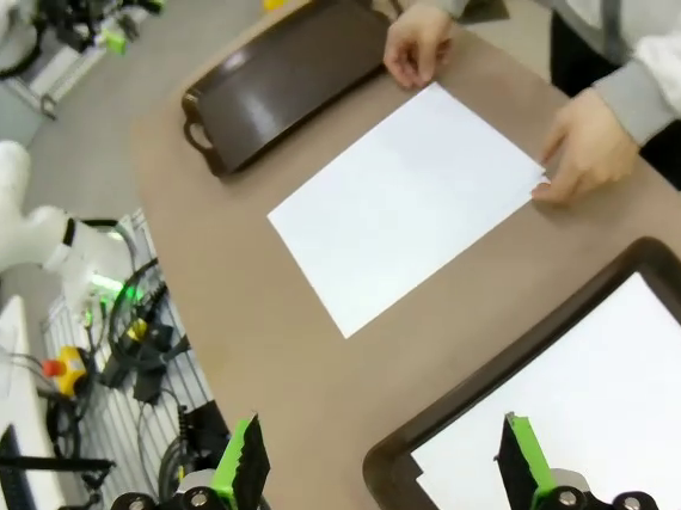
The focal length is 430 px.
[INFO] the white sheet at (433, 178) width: 0.299 m
